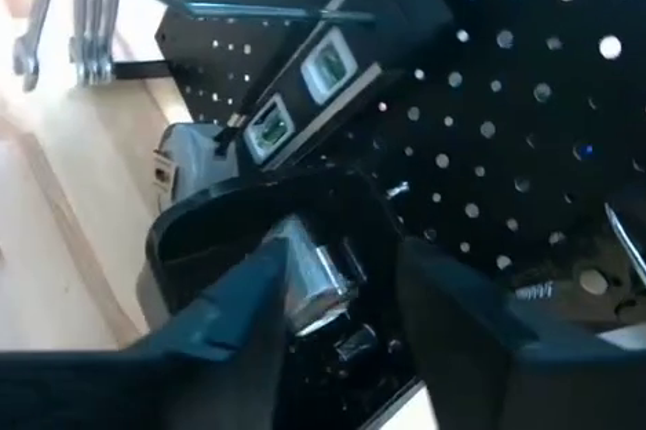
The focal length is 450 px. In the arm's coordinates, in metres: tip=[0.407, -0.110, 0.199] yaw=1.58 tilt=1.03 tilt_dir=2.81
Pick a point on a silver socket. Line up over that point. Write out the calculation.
Silver socket: at (317, 280)
Where the gripper would land: (156, 379)
Offset right in the image ≈ 0.041 m
Offset up in the image ≈ 0.031 m
Image right, in the arm's axes = (cos(yaw), sin(yaw)) = (cos(1.58), sin(1.58)) = (-0.009, 1.000)
Image up, in the arm's axes = (-sin(yaw), cos(yaw)) = (-1.000, -0.009)
Move = offset right × image right + offset up × image up = 0.041 × (-0.009, 1.000) + 0.031 × (-1.000, -0.009) = (-0.031, 0.041) m
Target = tip + move = (0.407, -0.110) + (-0.031, 0.041) = (0.376, -0.069) m
Length of the move = √((-0.031)² + 0.041²) = 0.051 m
Lined up before moving (within 0.02 m)? 0.051 ≥ 0.02, so no
